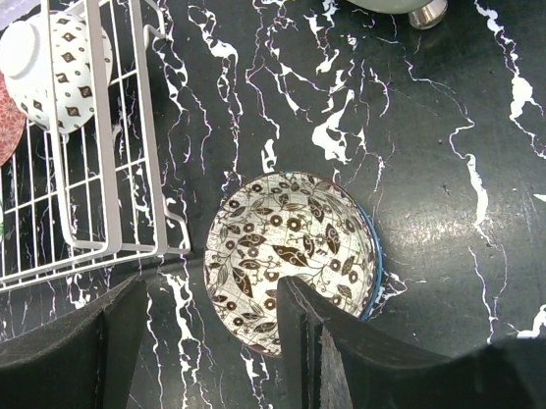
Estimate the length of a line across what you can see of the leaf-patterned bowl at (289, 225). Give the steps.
Physical size ≈ 11.6 cm
Edge pixels: (208, 293), (369, 222)
Apparent size = √((369 - 208)² + (293 - 222)²) = 176 px
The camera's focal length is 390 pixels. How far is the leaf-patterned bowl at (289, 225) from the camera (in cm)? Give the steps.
Depth = focal length × physical size / apparent size = 390 × 11.6 / 176 = 25.7 cm
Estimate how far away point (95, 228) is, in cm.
41.5
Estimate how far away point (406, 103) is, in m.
0.283
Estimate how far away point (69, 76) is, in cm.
33.6
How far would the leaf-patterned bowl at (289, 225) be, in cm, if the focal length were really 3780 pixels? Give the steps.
Depth = focal length × physical size / apparent size = 3780 × 11.6 / 176 = 249.1 cm
